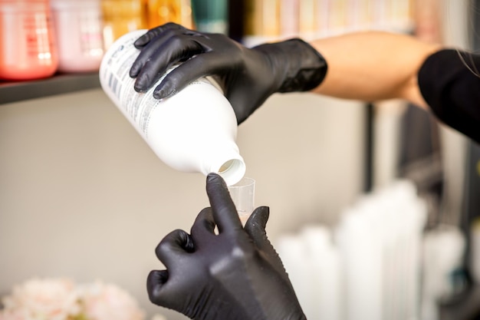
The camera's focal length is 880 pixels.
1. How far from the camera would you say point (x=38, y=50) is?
Relative to the camera, point (x=38, y=50) sits at a depth of 89 cm.
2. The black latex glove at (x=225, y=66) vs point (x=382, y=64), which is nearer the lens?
Of the black latex glove at (x=225, y=66) and point (x=382, y=64), the one in front from the camera's view is the black latex glove at (x=225, y=66).
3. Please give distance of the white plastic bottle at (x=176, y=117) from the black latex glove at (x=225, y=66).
From the white plastic bottle at (x=176, y=117) to the black latex glove at (x=225, y=66) it is 11 cm.
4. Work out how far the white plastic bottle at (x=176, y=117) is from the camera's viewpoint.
The distance between the lens and the white plastic bottle at (x=176, y=117) is 80 cm.
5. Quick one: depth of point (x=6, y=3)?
The depth at point (x=6, y=3) is 86 cm.
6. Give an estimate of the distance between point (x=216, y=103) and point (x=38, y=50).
Point (x=216, y=103) and point (x=38, y=50) sit about 20 cm from each other.
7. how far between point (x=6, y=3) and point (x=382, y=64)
distance from point (x=6, y=3) to point (x=382, y=64) is roughly 50 cm
